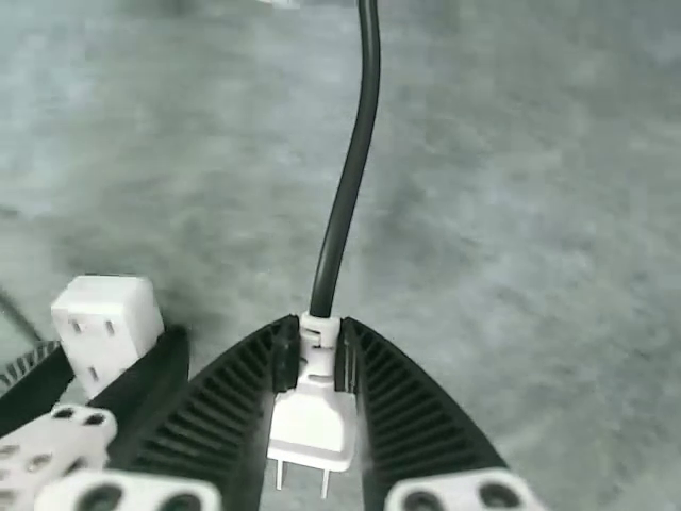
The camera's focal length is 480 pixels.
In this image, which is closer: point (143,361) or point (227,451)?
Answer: point (227,451)
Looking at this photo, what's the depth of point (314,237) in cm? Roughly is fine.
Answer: approx. 18 cm
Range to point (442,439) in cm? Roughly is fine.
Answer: approx. 9 cm
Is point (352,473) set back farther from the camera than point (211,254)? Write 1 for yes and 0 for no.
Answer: 1
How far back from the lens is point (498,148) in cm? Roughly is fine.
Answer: approx. 16 cm
